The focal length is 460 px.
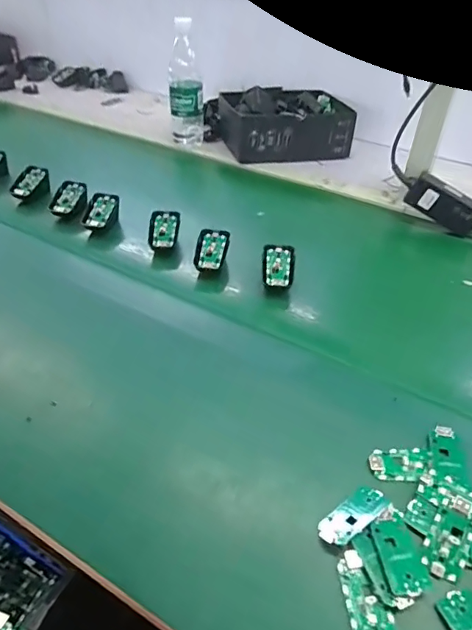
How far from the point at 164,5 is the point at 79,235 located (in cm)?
109.7

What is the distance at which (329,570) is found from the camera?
0.362m

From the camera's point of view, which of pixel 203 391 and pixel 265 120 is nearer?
pixel 203 391

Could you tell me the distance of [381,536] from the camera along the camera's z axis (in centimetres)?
37.0

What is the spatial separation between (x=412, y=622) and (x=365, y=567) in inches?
1.79

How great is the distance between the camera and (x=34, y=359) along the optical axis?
0.489 meters

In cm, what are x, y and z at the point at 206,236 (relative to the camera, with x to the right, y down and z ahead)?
(-4.1, -11.1, 65.7)

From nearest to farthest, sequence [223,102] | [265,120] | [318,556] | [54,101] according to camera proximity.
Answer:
[318,556] < [265,120] < [223,102] < [54,101]

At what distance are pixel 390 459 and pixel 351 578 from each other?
0.373 ft

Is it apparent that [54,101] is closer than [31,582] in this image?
No

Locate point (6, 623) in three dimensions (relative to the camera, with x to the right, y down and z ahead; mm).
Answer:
(-207, 278, 418)

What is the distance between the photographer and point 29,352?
0.495 meters

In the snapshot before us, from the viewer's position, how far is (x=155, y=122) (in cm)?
121.0

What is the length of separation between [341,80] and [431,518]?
0.991 m

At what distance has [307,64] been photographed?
1.052 metres

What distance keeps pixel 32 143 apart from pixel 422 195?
971 mm

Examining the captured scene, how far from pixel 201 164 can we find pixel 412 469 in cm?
79.0

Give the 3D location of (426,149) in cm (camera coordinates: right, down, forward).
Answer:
(30.4, -26.4, 74.0)

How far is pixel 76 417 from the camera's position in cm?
46.6

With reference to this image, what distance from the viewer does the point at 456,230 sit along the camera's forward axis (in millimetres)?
740

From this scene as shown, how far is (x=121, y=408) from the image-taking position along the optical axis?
1.556 ft

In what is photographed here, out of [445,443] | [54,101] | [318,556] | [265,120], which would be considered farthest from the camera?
[54,101]

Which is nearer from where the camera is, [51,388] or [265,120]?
[51,388]
